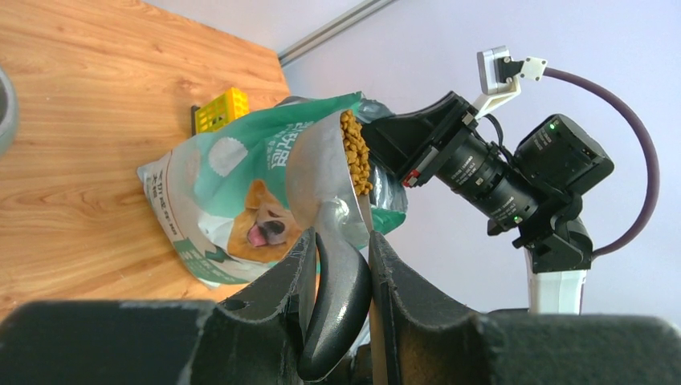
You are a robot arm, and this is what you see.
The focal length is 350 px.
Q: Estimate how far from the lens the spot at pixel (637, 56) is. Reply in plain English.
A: The spot at pixel (637, 56) appears at a camera distance of 67.4 centimetres.
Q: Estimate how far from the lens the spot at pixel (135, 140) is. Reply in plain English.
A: The spot at pixel (135, 140) appears at a camera distance of 51.1 centimetres.
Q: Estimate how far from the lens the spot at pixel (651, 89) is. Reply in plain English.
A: The spot at pixel (651, 89) appears at a camera distance of 67.1 centimetres.
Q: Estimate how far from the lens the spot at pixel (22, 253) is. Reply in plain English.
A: The spot at pixel (22, 253) appears at a camera distance of 36.0 centimetres.
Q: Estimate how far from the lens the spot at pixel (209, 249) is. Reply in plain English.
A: The spot at pixel (209, 249) appears at a camera distance of 42.3 centimetres.
